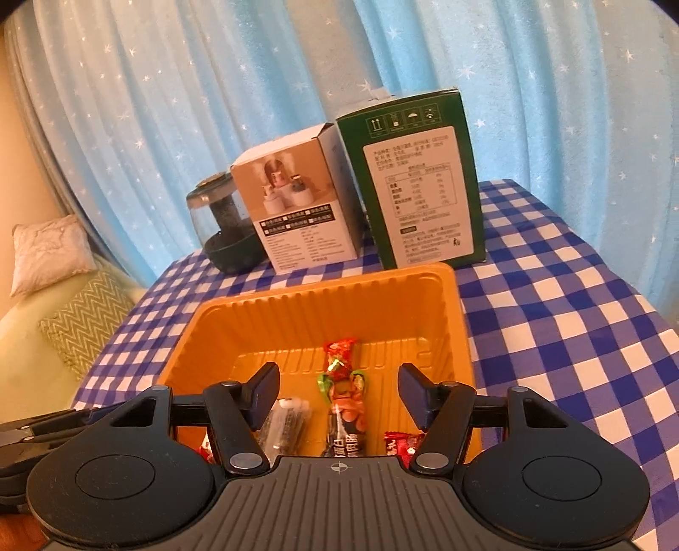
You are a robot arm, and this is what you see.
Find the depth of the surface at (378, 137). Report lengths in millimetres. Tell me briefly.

Looking through the camera, the surface at (378, 137) is about 282 mm away.

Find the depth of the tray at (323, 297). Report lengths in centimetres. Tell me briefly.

The range from the camera to the tray at (323, 297) is 30.0 cm.

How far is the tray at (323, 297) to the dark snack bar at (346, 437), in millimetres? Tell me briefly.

Straight-line distance, the tray at (323, 297) to the dark snack bar at (346, 437): 132 mm.

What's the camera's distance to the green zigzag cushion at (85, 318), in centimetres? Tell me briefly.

From the lens, the green zigzag cushion at (85, 318) is about 94.1 cm away.

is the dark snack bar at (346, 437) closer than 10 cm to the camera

No.

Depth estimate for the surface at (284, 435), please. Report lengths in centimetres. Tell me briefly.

The estimated depth of the surface at (284, 435) from the camera is 23.8 cm.

